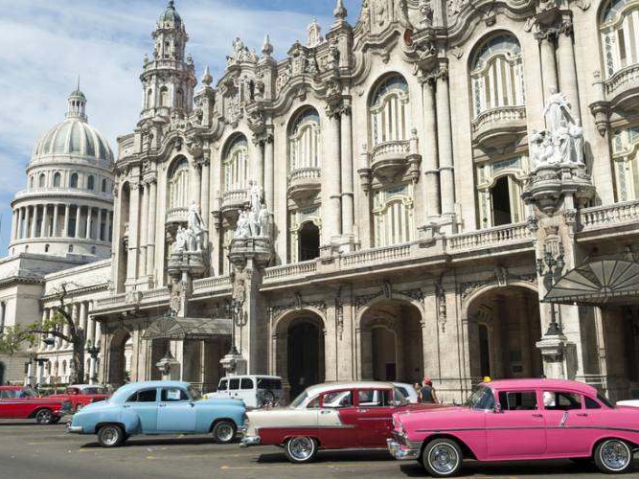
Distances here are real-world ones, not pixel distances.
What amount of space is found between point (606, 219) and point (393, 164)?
11941 millimetres

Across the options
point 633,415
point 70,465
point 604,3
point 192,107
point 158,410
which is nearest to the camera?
point 633,415

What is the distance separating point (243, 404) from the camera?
20.0m

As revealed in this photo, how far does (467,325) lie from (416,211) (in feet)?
22.2

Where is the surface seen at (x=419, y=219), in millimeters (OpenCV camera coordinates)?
(4640, -915, 33330)

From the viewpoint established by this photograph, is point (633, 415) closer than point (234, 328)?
Yes

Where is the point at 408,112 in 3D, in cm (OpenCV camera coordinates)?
(436, -622, 3505)

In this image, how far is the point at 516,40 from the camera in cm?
3141

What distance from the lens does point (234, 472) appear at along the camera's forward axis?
1338 cm

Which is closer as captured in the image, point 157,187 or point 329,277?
point 329,277

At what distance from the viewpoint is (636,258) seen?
24346 millimetres

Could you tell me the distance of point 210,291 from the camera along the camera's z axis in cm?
4075

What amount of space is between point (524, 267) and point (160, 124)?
32337 mm

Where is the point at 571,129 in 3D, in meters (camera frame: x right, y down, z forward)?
(9.50, -4.14, 26.92)

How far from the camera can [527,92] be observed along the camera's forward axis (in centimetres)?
3032

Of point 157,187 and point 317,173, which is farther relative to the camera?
point 157,187

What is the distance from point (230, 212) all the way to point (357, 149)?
10.3 m

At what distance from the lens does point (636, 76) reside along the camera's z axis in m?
26.8

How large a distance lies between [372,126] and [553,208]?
13.2 meters

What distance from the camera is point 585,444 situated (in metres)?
12.4

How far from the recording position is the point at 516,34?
31.2 meters

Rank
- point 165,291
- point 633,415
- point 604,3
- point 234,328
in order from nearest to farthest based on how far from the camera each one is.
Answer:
1. point 633,415
2. point 604,3
3. point 234,328
4. point 165,291

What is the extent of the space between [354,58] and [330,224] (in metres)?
8.97
